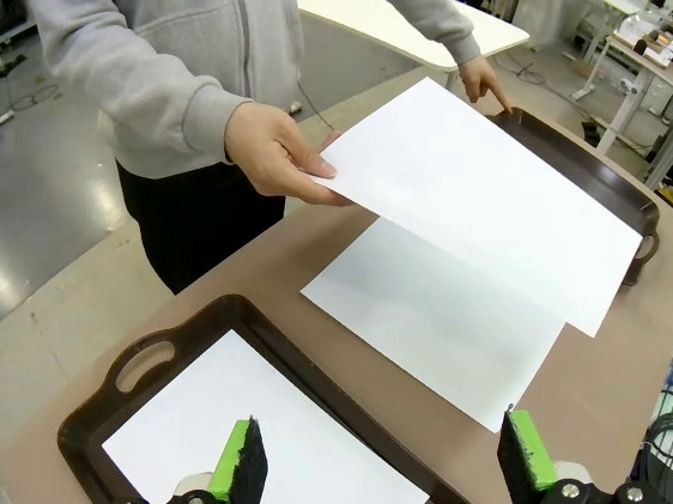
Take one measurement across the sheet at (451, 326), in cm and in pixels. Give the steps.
Physical size ≈ 30.2 cm
Edge pixels: (341, 254), (531, 378)
Size in pixels = √((531 − 341)² + (378 − 254)²) = 227 px
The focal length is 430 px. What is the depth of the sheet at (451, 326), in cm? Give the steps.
Depth = focal length × physical size / size in pixels = 430 × 30.2 / 227 = 57.2 cm
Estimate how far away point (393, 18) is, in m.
1.114
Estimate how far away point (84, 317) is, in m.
1.359
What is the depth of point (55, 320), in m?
1.328
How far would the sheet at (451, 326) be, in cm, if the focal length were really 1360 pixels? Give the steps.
Depth = focal length × physical size / size in pixels = 1360 × 30.2 / 227 = 180.9 cm
